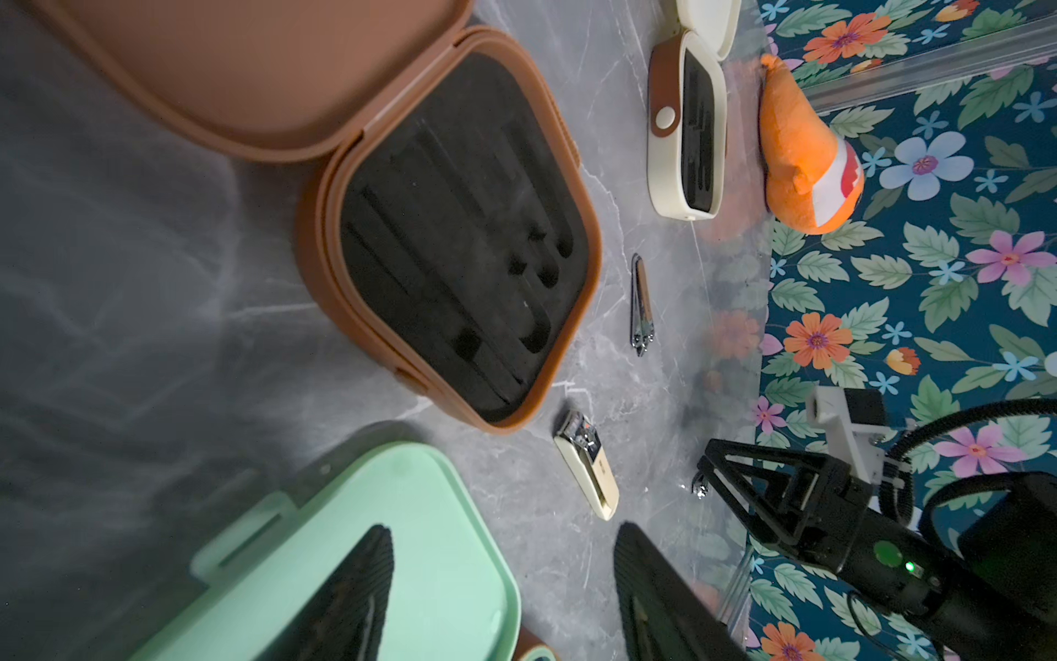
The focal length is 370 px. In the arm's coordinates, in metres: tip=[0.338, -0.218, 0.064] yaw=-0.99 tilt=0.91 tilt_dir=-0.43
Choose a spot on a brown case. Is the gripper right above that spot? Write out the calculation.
Brown case: pixel (228, 68)
Going straight down, the gripper lands at: (411, 486)
Offset right in the image ≈ -0.052 m
Offset up in the image ≈ 0.101 m
Image right, in the arm's axes = (cos(yaw), sin(yaw)) = (cos(-0.99), sin(-0.99)) = (0.549, -0.836)
Image up, in the arm's axes = (-sin(yaw), cos(yaw)) = (0.836, 0.549)
Move = offset right × image right + offset up × image up = -0.052 × (0.549, -0.836) + 0.101 × (0.836, 0.549) = (0.056, 0.099) m
Goal = tip + move = (0.338, -0.218) + (0.056, 0.099) = (0.394, -0.119) m
Length of the move = √(0.056² + 0.099²) = 0.114 m
Lined up (within 0.02 m)? 0.114 ≥ 0.02, so no
